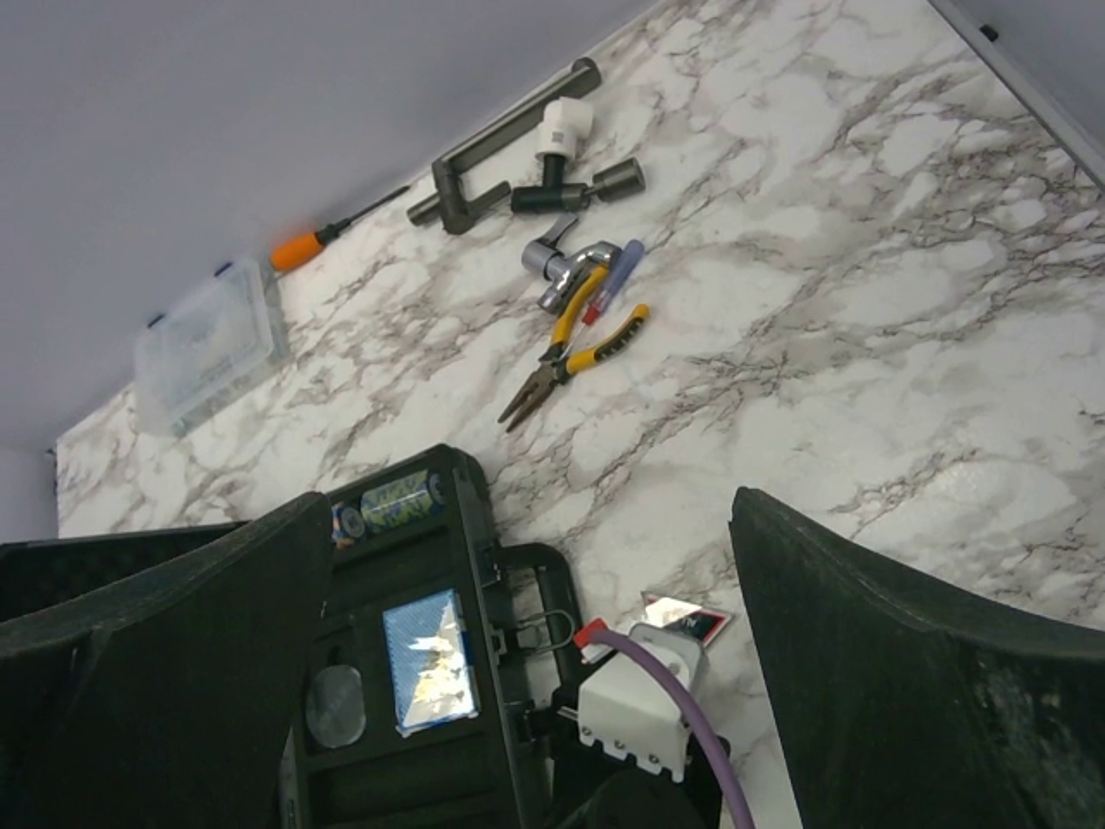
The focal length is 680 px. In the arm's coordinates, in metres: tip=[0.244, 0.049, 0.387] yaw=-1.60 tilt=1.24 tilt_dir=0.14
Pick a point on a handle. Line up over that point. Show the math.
Handle: pixel (596, 354)
Going straight down, the gripper lands at: (790, 601)
Error right in the picture ≈ -0.131 m
Error up in the picture ≈ 0.205 m
Picture right, in the arm's axes = (cos(yaw), sin(yaw)) = (cos(-1.60), sin(-1.60)) = (-0.029, -1.000)
Picture up, in the arm's axes = (-sin(yaw), cos(yaw)) = (1.000, -0.029)
Move = error right × picture right + error up × picture up = -0.131 × (-0.029, -1.000) + 0.205 × (1.000, -0.029) = (0.209, 0.125) m
Target = tip + move = (0.244, 0.049) + (0.209, 0.125) = (0.453, 0.174) m
Length of the move = √(0.209² + 0.125²) = 0.244 m
Lined up before moving (within 0.02 m)? 0.244 ≥ 0.02, so no
